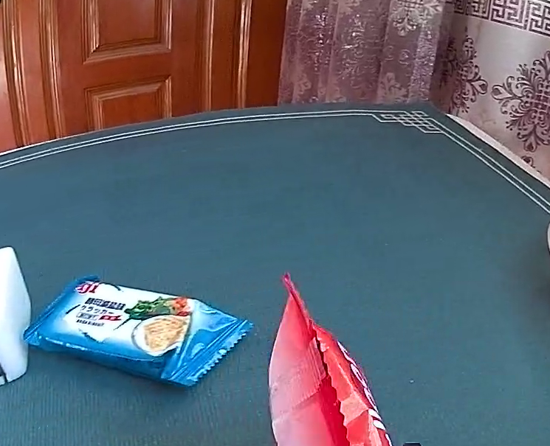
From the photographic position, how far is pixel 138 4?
0.854 m

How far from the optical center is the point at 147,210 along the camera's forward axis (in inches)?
13.48

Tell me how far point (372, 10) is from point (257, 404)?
552mm

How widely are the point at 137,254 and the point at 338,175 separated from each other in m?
0.190

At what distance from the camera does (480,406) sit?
0.195 metres

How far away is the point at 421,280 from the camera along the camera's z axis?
279mm

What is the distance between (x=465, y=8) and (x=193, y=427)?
25.49 inches

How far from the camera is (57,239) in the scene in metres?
0.312

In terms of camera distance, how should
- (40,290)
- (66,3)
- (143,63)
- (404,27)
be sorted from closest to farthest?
(40,290)
(404,27)
(66,3)
(143,63)

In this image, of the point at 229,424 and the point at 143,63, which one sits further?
the point at 143,63

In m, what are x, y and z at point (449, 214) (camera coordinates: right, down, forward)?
(0.141, -0.011, 0.355)

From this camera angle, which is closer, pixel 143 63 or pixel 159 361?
pixel 159 361

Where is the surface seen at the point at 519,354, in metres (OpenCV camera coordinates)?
(0.139, 0.071, 0.225)

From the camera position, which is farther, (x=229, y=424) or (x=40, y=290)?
(x=40, y=290)

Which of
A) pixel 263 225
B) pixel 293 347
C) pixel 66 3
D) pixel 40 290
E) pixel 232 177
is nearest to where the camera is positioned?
pixel 293 347

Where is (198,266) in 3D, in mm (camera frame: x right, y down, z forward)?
(-48, 26, 284)

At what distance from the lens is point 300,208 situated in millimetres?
346

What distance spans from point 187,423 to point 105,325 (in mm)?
64

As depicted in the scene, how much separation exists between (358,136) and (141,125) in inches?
9.43

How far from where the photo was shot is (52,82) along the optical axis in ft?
2.842

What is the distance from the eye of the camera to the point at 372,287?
272mm

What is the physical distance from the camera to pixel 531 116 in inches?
21.04

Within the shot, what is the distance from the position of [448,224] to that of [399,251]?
0.064m
